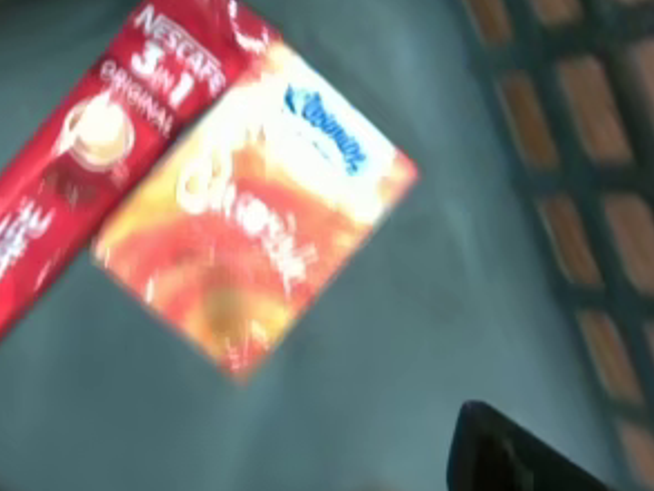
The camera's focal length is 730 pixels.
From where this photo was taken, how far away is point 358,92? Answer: 21.6 cm
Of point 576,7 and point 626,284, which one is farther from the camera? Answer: point 626,284
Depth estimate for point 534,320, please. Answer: 23.7 cm
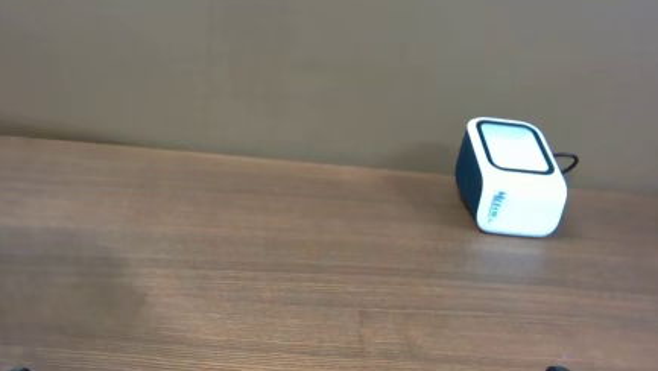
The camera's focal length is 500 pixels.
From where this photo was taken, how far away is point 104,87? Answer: 58.3 cm
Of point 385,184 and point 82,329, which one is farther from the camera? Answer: point 385,184
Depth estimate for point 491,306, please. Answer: 41.4 cm
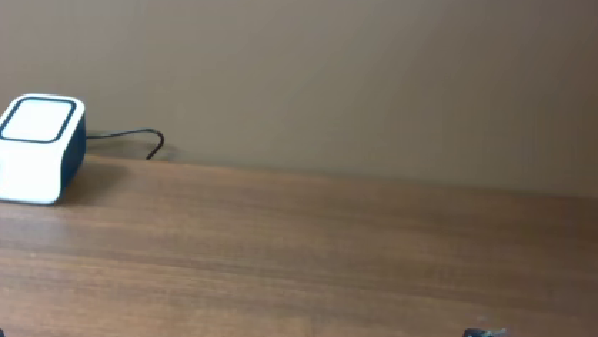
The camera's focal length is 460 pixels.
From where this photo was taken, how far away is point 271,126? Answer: 63.0 cm
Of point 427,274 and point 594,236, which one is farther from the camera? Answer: point 594,236
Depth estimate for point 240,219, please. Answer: 50.9 cm
